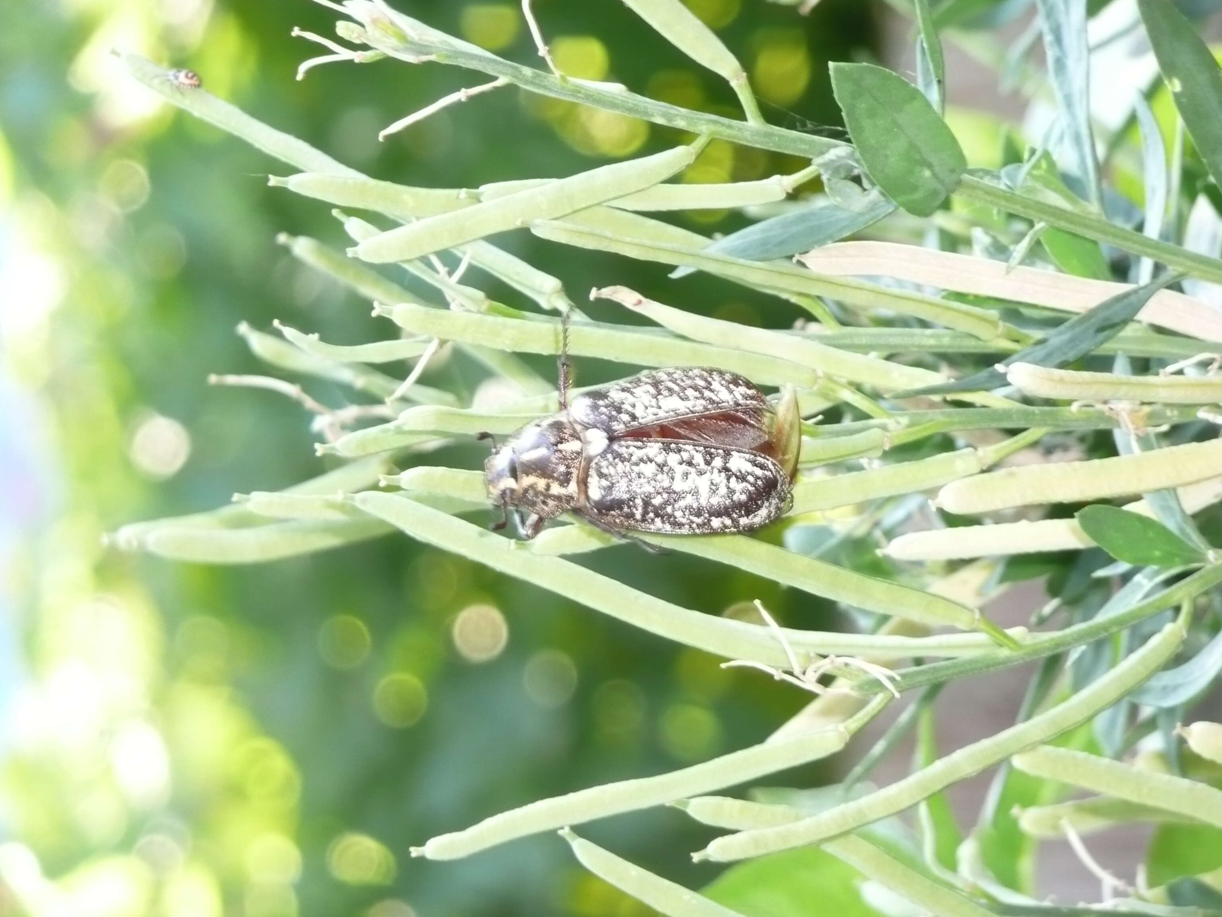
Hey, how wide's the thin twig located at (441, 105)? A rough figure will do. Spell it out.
one millimetre
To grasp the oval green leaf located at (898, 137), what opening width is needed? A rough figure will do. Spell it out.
eight millimetres
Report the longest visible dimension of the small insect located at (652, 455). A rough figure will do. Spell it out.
thirty-eight millimetres
